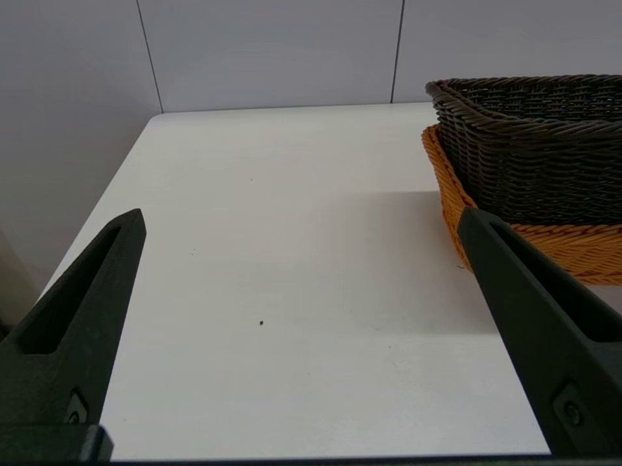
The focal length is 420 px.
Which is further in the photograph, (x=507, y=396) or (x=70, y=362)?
(x=507, y=396)

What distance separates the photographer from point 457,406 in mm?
309

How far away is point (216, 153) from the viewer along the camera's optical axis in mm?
603

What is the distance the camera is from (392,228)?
470 mm

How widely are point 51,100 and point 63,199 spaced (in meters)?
0.223

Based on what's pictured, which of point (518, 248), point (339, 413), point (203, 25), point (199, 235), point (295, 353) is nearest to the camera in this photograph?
point (518, 248)

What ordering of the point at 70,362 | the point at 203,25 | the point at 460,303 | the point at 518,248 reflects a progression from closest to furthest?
1. the point at 70,362
2. the point at 518,248
3. the point at 460,303
4. the point at 203,25

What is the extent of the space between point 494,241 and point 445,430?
23.7cm

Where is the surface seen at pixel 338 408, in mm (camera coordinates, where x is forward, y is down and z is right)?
(305, 128, 19)

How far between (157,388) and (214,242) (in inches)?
6.88

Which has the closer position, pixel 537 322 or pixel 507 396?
pixel 537 322

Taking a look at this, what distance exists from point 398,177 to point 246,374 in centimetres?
33.2

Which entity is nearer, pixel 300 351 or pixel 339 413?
pixel 339 413

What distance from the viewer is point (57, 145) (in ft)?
2.471

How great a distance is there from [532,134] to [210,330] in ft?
0.969

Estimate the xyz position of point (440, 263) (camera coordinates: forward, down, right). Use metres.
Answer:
(0.426, 0.030, 0.128)

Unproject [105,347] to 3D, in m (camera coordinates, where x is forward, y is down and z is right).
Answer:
(0.086, 0.025, -0.044)

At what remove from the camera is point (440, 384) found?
32.2 cm

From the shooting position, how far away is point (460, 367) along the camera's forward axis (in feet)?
1.097

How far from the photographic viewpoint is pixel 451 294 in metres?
0.393

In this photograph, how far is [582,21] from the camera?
26.62 inches

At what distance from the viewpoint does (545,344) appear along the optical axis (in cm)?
8.6

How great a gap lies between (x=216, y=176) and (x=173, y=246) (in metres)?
0.144
